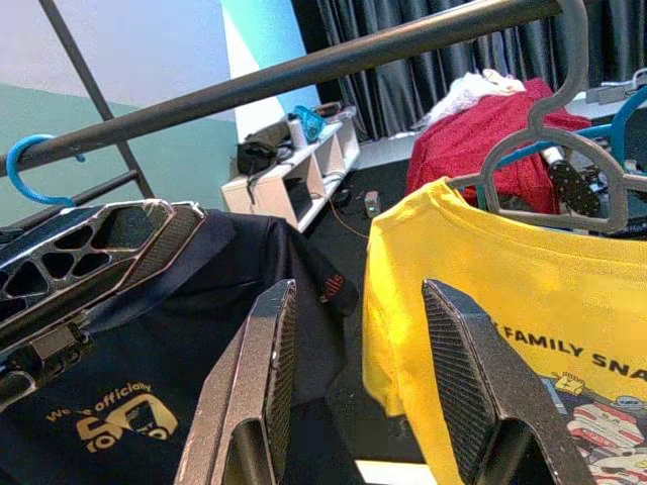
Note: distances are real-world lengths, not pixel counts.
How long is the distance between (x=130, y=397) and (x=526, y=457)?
0.45 metres

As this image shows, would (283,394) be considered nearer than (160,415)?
Yes

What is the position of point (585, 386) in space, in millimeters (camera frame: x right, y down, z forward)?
(204, 114, 317)

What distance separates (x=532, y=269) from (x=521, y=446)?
264 millimetres

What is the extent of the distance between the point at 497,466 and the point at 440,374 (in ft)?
0.08

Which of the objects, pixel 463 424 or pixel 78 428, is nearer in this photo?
pixel 463 424

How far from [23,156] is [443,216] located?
0.33 meters

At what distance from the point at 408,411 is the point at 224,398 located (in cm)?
41.1

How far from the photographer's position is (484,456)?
0.241 feet

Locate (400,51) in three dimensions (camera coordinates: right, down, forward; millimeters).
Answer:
(45, -110, 237)

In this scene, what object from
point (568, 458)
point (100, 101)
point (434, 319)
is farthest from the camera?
point (100, 101)

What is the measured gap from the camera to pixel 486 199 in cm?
31.2

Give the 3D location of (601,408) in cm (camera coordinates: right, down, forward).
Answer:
(21.6, 13.2, 31.8)

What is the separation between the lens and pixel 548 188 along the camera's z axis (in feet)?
3.75

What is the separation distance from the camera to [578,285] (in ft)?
0.93

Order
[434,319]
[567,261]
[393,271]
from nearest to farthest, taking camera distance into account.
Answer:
[434,319], [567,261], [393,271]

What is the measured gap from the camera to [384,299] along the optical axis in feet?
1.38

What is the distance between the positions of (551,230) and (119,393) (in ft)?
1.41

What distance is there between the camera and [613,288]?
0.27 meters

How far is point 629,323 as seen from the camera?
0.28 metres

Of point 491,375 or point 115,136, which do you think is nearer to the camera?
point 491,375

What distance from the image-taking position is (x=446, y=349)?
0.09 m

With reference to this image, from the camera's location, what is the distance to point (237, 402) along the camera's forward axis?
0.235 ft
